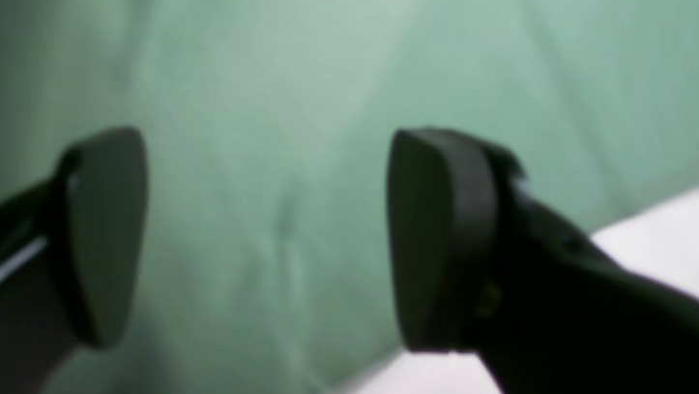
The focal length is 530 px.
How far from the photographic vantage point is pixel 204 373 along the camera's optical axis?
17.9 cm

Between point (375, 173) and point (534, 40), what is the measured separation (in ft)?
0.460

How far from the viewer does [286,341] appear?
0.651ft

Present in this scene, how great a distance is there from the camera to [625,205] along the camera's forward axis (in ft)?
1.055

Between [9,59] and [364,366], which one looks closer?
[9,59]

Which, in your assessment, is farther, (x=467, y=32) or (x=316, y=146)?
(x=467, y=32)

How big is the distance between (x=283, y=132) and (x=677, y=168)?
0.898 feet

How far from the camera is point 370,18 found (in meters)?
0.248

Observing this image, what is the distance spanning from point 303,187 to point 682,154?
279mm

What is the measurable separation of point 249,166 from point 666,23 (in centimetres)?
33.3

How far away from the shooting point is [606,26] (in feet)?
1.148

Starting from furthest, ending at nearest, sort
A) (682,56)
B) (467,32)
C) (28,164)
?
(682,56), (467,32), (28,164)

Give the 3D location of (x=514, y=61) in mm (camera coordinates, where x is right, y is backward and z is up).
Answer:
(87, -297, 73)

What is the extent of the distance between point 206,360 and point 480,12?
0.224 meters

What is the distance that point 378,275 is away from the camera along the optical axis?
22.5cm

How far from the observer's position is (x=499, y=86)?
287 millimetres

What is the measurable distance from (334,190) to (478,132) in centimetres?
9.0

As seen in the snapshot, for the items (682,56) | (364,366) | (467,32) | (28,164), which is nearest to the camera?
(28,164)

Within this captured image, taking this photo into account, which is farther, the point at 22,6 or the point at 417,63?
the point at 417,63

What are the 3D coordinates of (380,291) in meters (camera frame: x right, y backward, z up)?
(0.012, -0.224, -0.040)

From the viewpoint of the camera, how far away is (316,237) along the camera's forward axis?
0.213m

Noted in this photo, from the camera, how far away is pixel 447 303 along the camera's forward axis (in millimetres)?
92

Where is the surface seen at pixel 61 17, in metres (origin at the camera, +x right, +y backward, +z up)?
(-0.100, -0.171, 0.063)
